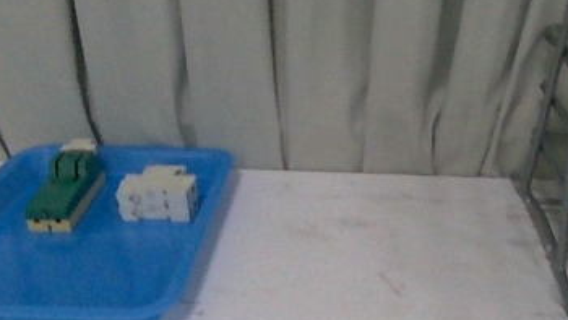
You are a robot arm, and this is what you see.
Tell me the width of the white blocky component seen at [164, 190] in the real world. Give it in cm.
5.7
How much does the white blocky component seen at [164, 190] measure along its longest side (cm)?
8.2
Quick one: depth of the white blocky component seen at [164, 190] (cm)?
66.8
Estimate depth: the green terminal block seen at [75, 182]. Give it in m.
0.688
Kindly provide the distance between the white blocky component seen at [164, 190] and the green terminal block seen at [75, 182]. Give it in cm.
10.4
